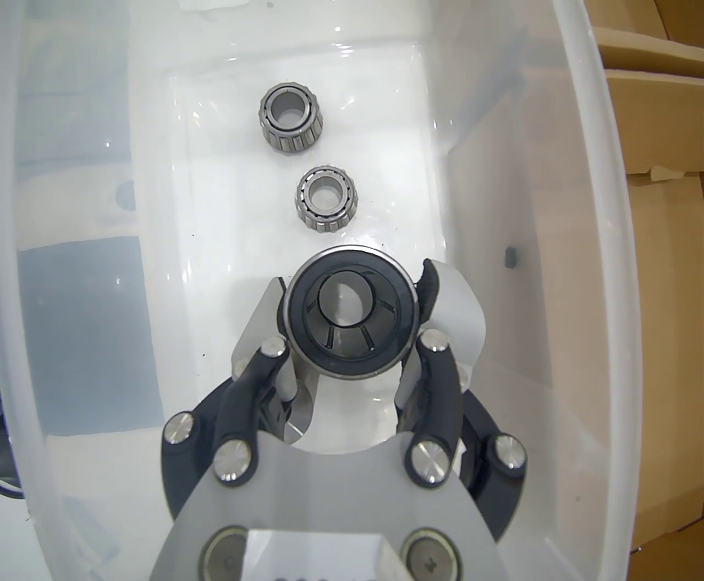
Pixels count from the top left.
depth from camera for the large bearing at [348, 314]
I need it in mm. Approx. 160 millimeters.
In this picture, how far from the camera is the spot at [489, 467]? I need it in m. Approx. 0.07 meters.
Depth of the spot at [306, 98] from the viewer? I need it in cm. Approx. 15 centimeters.
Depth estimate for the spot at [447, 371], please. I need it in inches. Approx. 3 inches.
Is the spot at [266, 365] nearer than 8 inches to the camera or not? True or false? True.
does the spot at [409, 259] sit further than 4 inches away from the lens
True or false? True.
